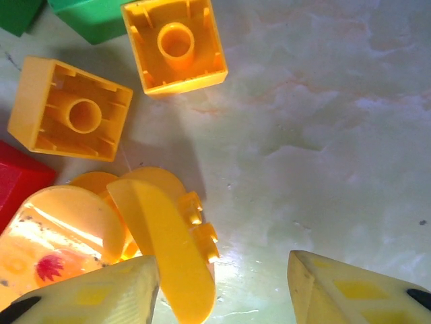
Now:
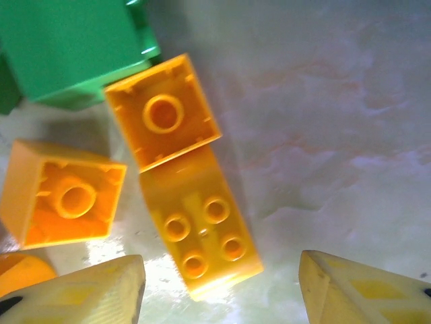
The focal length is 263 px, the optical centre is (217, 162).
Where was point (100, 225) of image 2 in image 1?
[106, 146]
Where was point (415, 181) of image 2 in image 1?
[418, 127]
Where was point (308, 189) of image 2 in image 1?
[311, 128]
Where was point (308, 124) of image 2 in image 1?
[313, 63]
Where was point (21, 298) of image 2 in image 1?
on the gripper
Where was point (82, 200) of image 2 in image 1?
[89, 118]
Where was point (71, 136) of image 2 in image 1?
[81, 63]
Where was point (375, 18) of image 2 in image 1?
out of view
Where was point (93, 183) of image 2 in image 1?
[100, 103]
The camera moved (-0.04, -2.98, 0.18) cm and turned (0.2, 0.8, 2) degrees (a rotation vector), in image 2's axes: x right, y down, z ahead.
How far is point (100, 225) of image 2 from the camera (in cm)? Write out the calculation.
In image 1: (106, 146)
Lens distortion: small
Without the rotation = (106, 146) rotated by (-0.2, -0.8, -2) degrees = (101, 151)
Parallax in y = 151 - 225 = -74 px
Pixels from centre = 151 - 162 = -11 px
Depth = (focal length * move down - pixels from centre * move ahead) / parallax = (263 * (-2.98) - (-11) * 0.18) / (-74) = (-783.74 - (-1.98)) / (-74) = -781.76 / (-74) = 10.6 cm
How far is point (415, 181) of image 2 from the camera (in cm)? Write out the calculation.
In image 1: (418, 127)
Lens distortion: small
Without the rotation = (418, 127) rotated by (-0.2, -0.8, -2) degrees = (411, 121)
Parallax in y = 121 - 181 = -60 px
Pixels from centre = 121 - 162 = -41 px
Depth = (focal length * move down - pixels from centre * move ahead) / parallax = (263 * (-2.98) - (-41) * 0.18) / (-60) = (-783.74 - (-7.38)) / (-60) = -776.36 / (-60) = 12.9 cm
